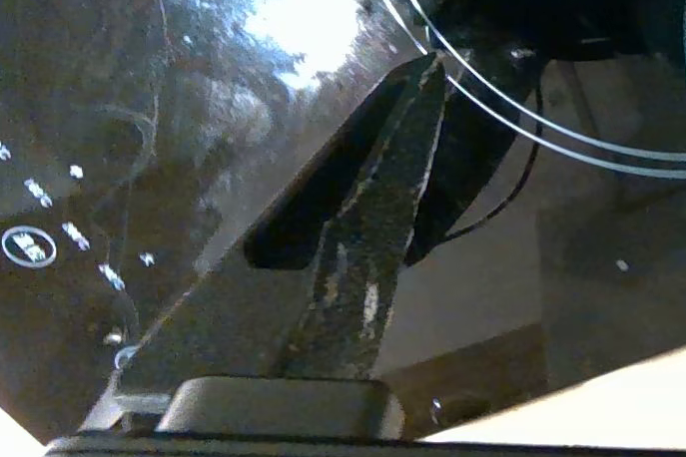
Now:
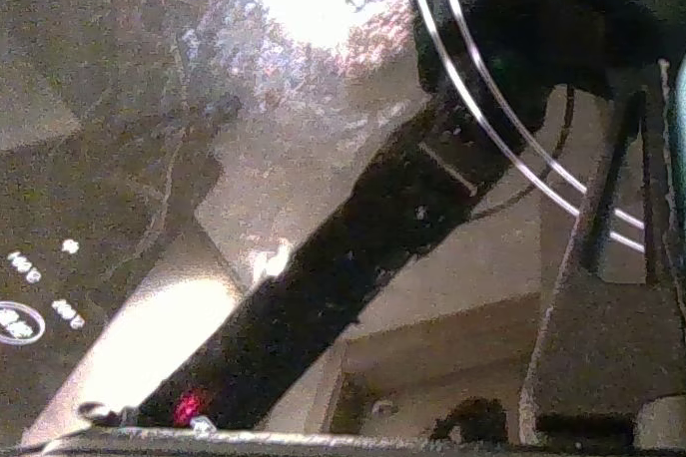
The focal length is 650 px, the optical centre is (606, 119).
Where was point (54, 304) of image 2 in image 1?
[64, 227]
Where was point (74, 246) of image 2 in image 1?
[79, 172]
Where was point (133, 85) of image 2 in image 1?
[123, 22]
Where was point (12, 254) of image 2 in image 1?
[28, 181]
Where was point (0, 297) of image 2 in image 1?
[18, 222]
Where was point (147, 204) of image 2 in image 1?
[139, 128]
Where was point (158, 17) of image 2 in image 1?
out of view
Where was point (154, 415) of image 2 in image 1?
hidden
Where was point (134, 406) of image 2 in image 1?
hidden
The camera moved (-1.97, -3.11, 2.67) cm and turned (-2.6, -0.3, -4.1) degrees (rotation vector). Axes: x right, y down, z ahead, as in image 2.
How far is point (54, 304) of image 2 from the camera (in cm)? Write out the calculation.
Match in image 1: (64, 227)
Lens distortion: too large to triangulate
Estimated depth: about 14.4 cm
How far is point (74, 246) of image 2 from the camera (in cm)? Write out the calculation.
Match in image 1: (79, 172)
Lens distortion: too large to triangulate
Estimated depth: about 13.8 cm
